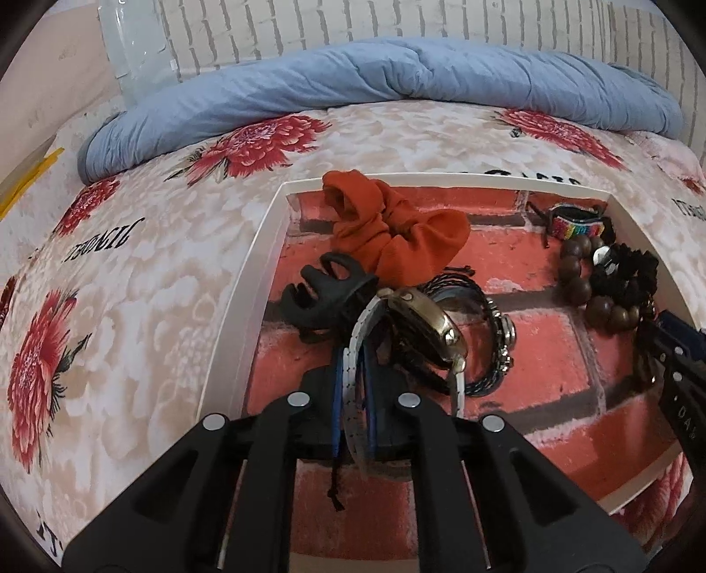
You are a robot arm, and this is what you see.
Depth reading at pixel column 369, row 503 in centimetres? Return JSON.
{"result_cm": 9.0}
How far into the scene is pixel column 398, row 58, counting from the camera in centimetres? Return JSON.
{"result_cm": 40.9}
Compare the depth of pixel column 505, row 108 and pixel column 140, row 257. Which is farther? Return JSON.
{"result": "pixel column 505, row 108"}
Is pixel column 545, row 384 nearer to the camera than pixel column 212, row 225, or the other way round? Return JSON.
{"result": "pixel column 545, row 384"}
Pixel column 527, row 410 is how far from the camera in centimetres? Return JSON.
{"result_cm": 10.7}
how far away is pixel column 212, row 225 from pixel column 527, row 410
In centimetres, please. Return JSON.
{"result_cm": 29.2}
